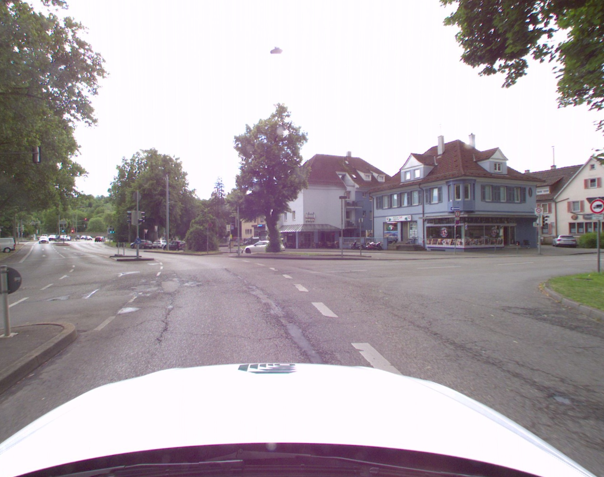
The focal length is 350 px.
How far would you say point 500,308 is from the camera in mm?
7906

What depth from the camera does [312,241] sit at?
173 feet

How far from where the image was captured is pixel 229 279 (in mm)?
12392

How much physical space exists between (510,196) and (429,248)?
9.36 m

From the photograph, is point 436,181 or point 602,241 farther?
point 602,241

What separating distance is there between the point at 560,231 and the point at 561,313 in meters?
50.0

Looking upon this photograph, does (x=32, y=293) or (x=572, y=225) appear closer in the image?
(x=32, y=293)

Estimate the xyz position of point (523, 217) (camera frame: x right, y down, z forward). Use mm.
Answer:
(22697, -2200, 39332)

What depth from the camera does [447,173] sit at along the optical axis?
37.3m

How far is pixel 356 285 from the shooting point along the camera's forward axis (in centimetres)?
1102

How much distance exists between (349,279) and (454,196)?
27.1 metres

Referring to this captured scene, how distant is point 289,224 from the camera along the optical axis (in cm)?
5199

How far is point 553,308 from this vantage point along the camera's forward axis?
820 centimetres

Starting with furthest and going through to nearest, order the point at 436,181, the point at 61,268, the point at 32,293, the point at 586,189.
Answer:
the point at 586,189 → the point at 436,181 → the point at 61,268 → the point at 32,293

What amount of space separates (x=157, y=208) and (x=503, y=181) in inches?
2055

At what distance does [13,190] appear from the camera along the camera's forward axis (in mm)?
35164

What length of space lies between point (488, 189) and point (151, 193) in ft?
173

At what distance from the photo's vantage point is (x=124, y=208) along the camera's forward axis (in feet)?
203

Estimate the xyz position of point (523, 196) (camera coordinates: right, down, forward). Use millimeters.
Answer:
(22720, -4339, 39395)

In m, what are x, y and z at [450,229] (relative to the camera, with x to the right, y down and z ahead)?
(16.33, -1.01, 41.56)

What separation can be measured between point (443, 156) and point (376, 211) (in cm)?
983

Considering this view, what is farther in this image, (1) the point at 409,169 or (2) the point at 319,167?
(2) the point at 319,167

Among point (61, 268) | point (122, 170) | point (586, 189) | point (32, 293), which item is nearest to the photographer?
point (32, 293)
